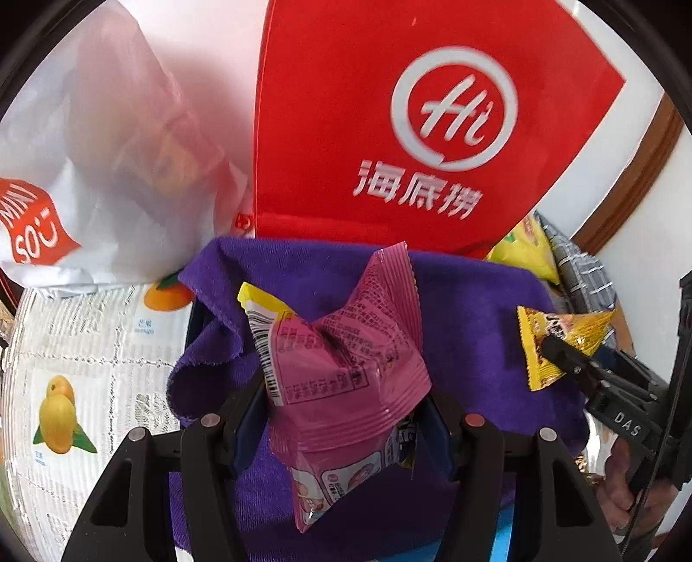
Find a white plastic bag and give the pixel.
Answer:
[108,151]

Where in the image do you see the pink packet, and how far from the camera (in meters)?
(346, 372), 0.074 meters

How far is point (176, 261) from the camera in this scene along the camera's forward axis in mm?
172

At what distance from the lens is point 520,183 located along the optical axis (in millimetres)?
157

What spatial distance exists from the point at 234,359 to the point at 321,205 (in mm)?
119

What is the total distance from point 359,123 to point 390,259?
82 mm

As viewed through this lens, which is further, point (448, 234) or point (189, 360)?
point (448, 234)

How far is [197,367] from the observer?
12.6 centimetres

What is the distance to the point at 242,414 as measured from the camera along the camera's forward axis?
76 millimetres

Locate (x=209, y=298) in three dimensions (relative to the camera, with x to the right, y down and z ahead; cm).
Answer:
(-8.3, -0.1, 15.2)

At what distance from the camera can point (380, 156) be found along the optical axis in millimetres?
145

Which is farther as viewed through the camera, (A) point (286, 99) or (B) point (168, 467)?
(A) point (286, 99)

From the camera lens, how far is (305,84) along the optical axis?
0.101 meters

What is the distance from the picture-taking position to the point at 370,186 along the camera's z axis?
0.542 feet

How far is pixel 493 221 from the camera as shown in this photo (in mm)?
194

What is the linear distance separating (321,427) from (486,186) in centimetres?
18.9

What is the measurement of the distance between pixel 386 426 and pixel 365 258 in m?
0.148

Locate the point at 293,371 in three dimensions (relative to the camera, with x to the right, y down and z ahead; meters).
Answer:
(-0.015, 0.021, 0.077)

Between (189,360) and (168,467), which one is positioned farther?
(189,360)
